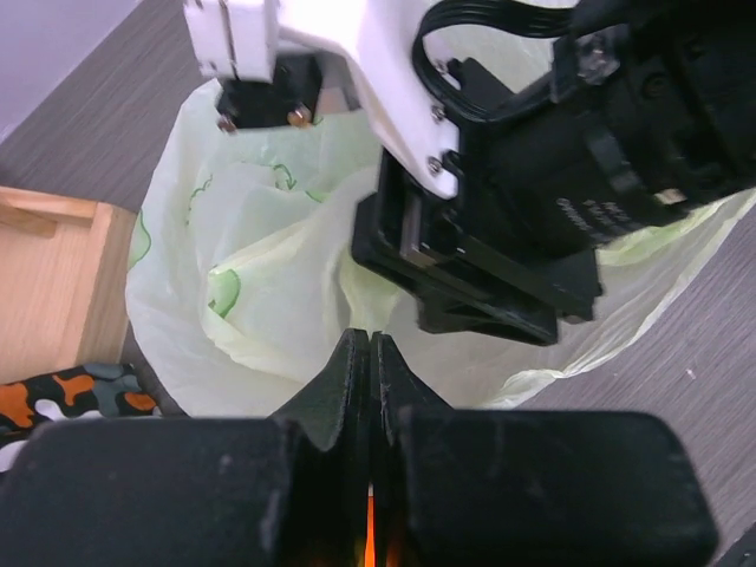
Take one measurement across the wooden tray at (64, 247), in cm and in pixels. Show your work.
Real size ≈ 14.1 cm
Opposite edges: (67, 197), (67, 367)
Size in the image = 367 - 197 = 170 px
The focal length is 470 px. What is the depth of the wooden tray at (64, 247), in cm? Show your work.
Distance from the camera = focal length * real size / size in the image = 470 * 14.1 / 170 = 39.0 cm
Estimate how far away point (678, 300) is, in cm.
35.4
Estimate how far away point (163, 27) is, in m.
0.46
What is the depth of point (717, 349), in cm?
34.5
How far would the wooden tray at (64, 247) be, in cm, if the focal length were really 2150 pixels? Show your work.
Distance from the camera = focal length * real size / size in the image = 2150 * 14.1 / 170 = 178.3 cm
